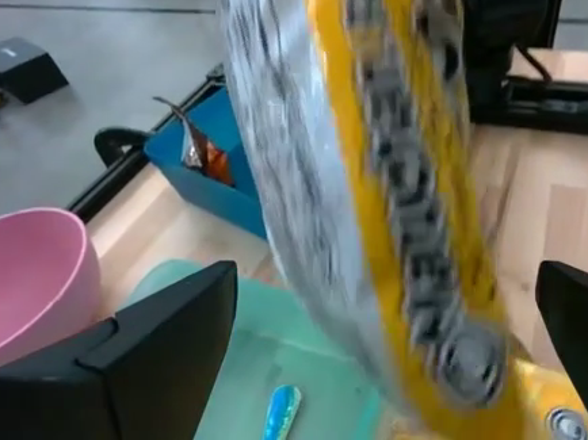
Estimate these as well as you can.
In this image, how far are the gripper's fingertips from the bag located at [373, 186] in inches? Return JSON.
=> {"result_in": 1.9}
